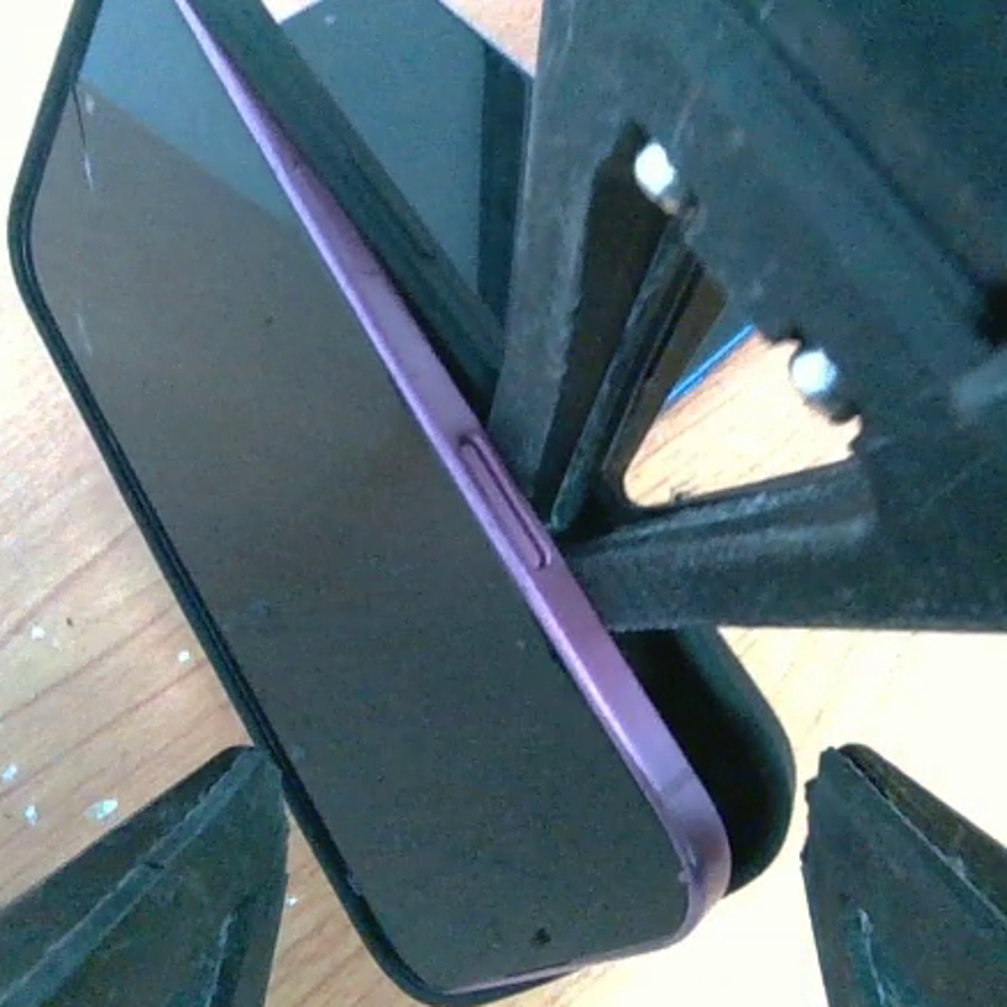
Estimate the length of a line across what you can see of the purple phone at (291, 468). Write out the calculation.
True size ≈ 14.7 cm
Edges: (67, 106), (595, 959)
Size in pixels = √((595 − 67)² + (959 − 106)²) = 1003 px
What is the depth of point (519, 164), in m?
0.23
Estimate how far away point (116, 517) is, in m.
0.18
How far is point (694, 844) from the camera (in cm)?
9.3
